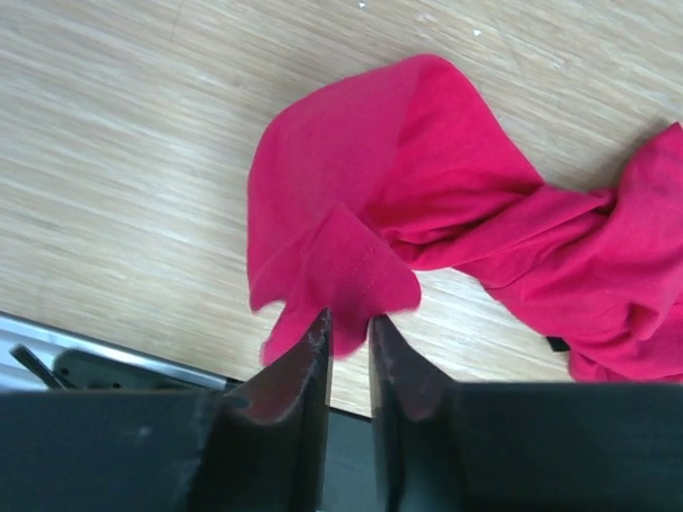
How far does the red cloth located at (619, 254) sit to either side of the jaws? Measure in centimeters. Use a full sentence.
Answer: The arm's lateral step to align the jaws with the red cloth located at (619, 254) is 18.5 cm right.
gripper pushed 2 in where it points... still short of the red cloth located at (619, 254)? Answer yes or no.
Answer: Yes.
